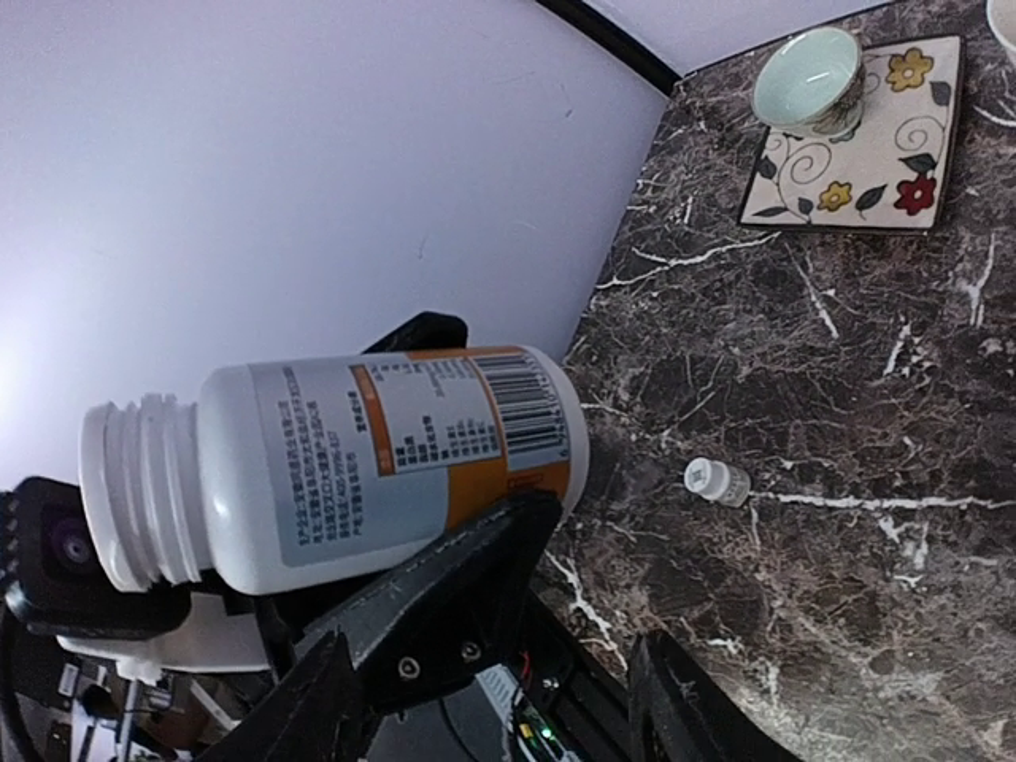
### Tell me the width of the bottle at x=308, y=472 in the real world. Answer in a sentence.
A gripper closing on the bottle at x=308, y=472 needs an opening of about 0.045 m.

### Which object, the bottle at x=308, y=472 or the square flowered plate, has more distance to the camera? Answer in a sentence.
In this photo, of the bottle at x=308, y=472 and the square flowered plate, the more distant one is the square flowered plate.

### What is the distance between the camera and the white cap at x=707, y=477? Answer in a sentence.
The estimated depth of the white cap at x=707, y=477 from the camera is 0.355 m.

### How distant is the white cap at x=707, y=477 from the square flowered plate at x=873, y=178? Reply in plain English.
Straight-line distance, the square flowered plate at x=873, y=178 to the white cap at x=707, y=477: 0.278 m.

